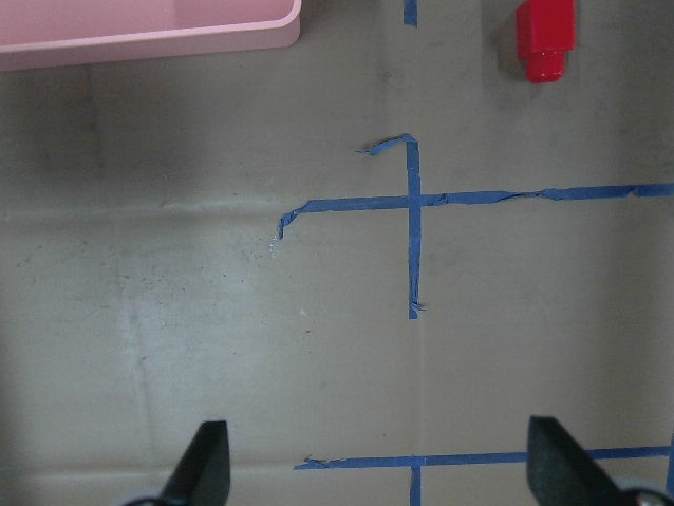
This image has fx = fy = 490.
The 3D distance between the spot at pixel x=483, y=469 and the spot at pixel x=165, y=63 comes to 0.449m.
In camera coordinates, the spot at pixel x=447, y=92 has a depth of 0.388m.
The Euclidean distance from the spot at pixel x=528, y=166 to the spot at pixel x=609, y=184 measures 0.068m.
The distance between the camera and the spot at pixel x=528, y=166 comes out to 0.399m.
